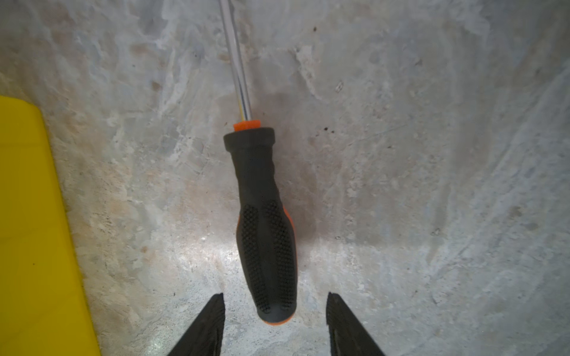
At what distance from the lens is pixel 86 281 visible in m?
0.140

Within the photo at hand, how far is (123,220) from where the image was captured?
0.128m

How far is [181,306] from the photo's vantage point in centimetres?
14.0

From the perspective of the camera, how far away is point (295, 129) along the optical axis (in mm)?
109

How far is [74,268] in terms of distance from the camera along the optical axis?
0.133m

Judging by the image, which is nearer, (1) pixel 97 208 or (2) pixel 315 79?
(2) pixel 315 79

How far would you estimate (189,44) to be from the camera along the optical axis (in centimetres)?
10.3

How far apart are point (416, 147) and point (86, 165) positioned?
19.1 cm

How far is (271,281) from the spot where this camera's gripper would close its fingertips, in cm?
0.8

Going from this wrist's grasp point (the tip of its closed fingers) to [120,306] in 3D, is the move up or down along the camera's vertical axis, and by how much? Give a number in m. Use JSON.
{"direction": "down", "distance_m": 0.030}

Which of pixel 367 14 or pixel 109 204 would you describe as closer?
pixel 367 14

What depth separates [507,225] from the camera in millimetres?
113

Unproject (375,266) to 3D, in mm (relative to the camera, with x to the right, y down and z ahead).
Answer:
(61, 47, 124)

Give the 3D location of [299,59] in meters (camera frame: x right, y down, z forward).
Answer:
(0.011, -0.060, 0.101)

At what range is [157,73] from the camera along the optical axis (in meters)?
0.107

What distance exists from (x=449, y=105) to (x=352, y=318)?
107mm

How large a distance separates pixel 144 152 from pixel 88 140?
1.33 inches

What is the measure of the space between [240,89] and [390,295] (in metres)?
0.147

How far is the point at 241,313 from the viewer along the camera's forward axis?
0.455 ft

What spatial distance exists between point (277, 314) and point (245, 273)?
0.026 m

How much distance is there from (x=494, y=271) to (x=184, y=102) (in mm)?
203

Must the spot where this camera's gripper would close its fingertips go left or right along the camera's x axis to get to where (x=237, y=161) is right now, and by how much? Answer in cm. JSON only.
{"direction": "left", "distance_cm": 1.8}

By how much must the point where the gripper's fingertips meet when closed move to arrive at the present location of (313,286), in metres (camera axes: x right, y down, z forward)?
(0.025, 0.010, 0.036)

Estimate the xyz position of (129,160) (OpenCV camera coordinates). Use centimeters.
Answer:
(-8.8, -1.5, 11.9)
